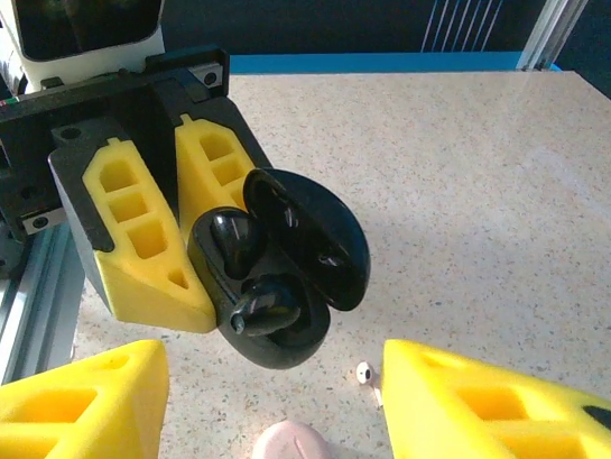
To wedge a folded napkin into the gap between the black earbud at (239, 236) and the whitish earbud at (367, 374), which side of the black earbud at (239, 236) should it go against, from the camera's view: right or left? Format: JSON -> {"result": "right"}
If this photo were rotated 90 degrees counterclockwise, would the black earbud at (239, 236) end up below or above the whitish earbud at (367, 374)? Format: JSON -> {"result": "below"}
